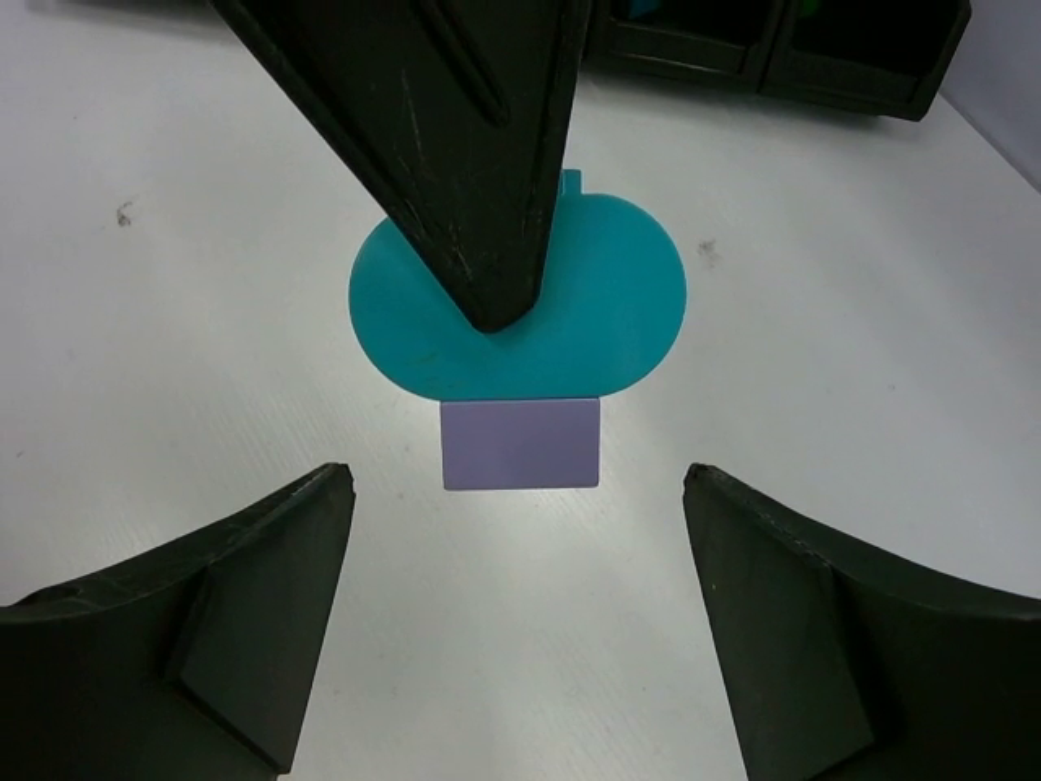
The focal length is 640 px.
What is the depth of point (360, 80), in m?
0.10
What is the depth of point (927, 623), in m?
0.06
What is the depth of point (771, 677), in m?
0.10
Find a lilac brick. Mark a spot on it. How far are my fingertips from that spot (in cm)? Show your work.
Where the fingertips would meet: at (515, 478), depth ≈ 14.9 cm
Lilac brick: at (500, 446), depth ≈ 12.3 cm
Ahead = object depth - fingertip depth = 12.3 - 14.9 = -2.6 cm
Right of the fingertips ≈ -0.3 cm
Down from the fingertips ≈ -1.0 cm
Distance = sqrt(ahead^2 + right^2 + down^2) = sqrt((-2.6)^2 + (-0.3)^2 + (-1.0)^2) = 2.8 cm
